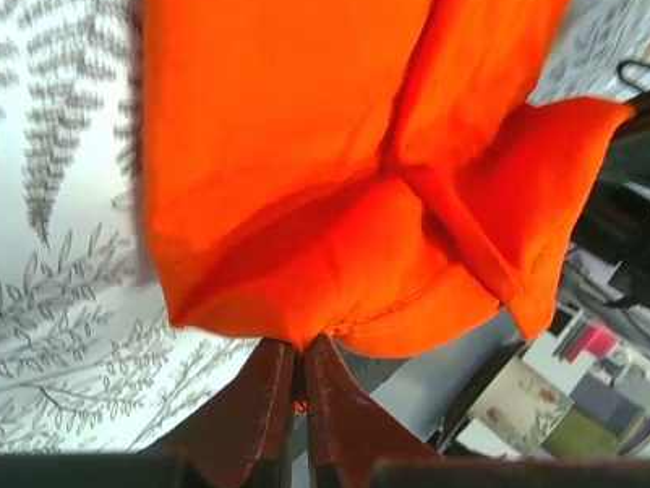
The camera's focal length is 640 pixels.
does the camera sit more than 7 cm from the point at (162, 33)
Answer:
yes
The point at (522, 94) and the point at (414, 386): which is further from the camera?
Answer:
the point at (414, 386)
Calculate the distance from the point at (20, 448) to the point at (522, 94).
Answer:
20.7 cm
